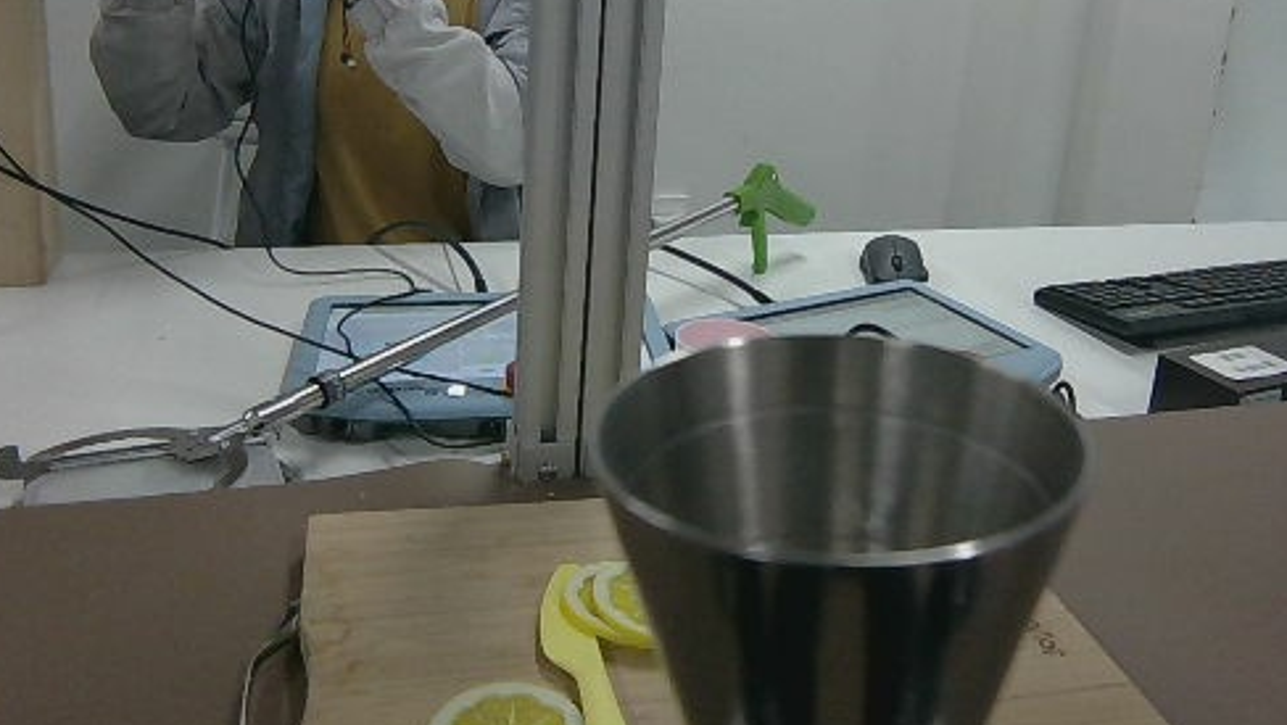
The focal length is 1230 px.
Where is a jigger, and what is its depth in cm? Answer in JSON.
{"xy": [842, 576], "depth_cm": 12.2}
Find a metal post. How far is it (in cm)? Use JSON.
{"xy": [597, 9], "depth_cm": 58.1}
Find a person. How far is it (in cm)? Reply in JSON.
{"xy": [381, 9], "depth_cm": 116.8}
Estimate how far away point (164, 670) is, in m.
0.486
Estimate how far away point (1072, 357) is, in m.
1.151
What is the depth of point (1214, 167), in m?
2.347
